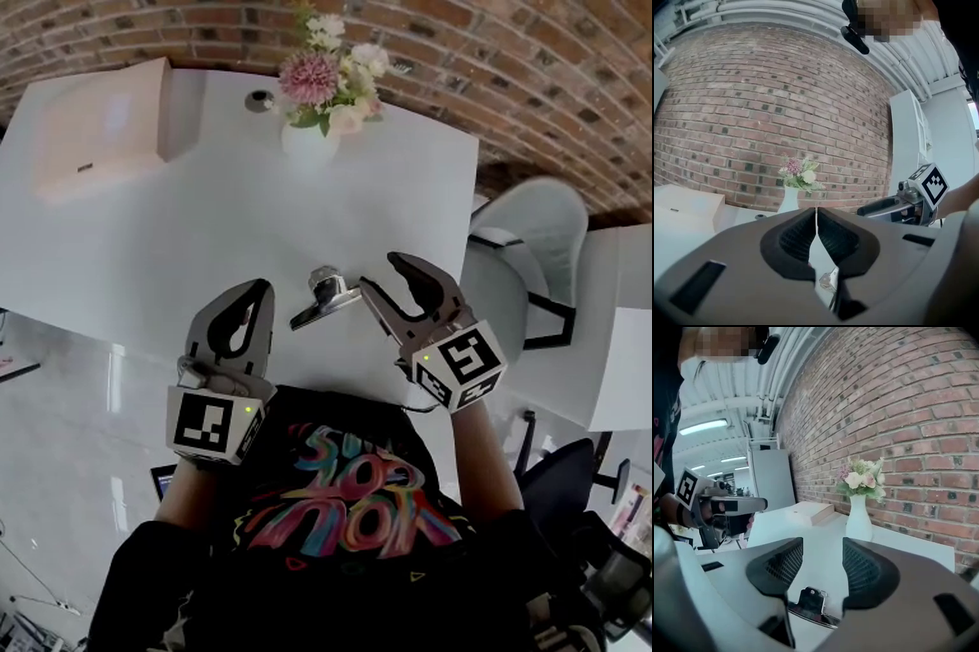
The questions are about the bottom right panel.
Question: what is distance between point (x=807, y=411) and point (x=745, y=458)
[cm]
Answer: Approximately 412.8 centimetres.

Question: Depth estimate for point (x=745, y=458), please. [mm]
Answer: I'd say 3583 millimetres.

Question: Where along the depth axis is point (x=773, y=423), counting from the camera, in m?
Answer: It's about 2.132 metres away.

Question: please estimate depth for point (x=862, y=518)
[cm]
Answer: About 30.4 centimetres from the camera.

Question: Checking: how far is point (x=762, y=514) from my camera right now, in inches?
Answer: I'd say 34.2 inches.

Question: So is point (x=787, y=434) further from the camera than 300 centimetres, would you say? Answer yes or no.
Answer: no

